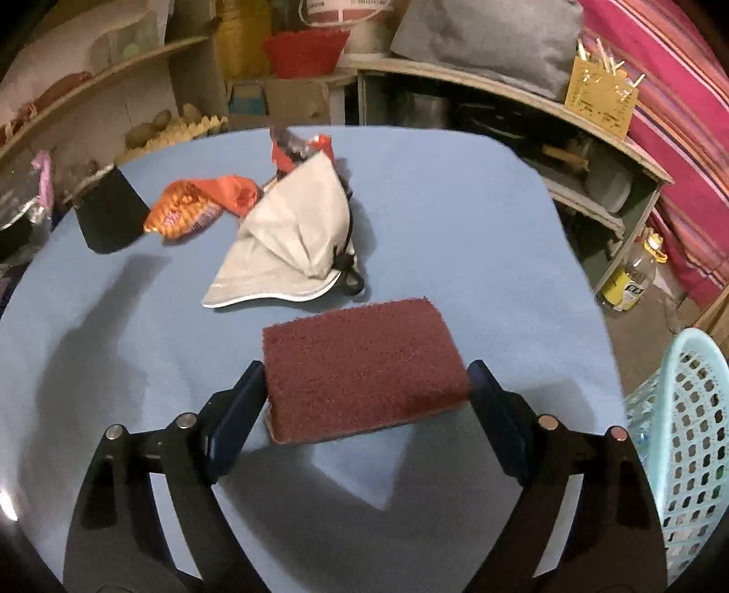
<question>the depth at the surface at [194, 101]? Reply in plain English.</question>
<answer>Estimated at 57.4 centimetres.</answer>
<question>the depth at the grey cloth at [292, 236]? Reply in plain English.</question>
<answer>Around 15.0 centimetres.</answer>
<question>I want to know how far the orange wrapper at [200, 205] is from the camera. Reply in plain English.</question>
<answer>20.1 centimetres.</answer>
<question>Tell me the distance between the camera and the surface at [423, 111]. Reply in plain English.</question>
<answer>Approximately 59.5 centimetres.</answer>
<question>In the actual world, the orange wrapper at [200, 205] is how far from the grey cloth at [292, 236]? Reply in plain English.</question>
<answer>The distance is about 11.8 centimetres.</answer>
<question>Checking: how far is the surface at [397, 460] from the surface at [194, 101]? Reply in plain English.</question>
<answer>93.4 centimetres or so.</answer>
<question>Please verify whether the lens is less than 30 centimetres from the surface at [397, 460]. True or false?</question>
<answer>True</answer>
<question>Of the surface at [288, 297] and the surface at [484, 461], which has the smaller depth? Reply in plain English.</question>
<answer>The closer one is the surface at [484, 461].</answer>
